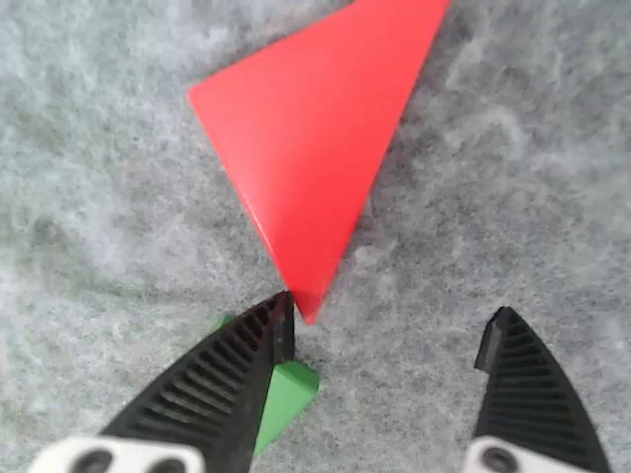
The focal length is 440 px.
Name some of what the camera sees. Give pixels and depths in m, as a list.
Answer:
- red triangle (315, 138): 0.108 m

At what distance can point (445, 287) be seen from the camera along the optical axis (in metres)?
0.13

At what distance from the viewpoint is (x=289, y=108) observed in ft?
0.35

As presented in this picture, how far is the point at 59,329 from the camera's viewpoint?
0.451 feet

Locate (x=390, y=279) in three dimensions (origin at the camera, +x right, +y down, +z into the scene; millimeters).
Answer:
(19, 12, 130)

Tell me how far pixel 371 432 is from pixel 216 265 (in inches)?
3.02

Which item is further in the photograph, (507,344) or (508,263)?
(508,263)

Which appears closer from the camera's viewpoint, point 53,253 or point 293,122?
point 293,122

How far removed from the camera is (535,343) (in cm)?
10.3

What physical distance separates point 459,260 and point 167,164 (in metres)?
0.09

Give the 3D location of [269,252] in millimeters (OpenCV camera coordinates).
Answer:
(-15, 4, 120)

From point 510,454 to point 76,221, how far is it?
0.12m

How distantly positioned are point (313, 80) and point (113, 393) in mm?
117

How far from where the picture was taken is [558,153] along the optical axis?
0.12m

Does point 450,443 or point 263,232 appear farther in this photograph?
point 450,443

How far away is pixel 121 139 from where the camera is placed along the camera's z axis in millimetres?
118

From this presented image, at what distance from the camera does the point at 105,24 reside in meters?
0.11

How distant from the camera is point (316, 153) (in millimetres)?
109
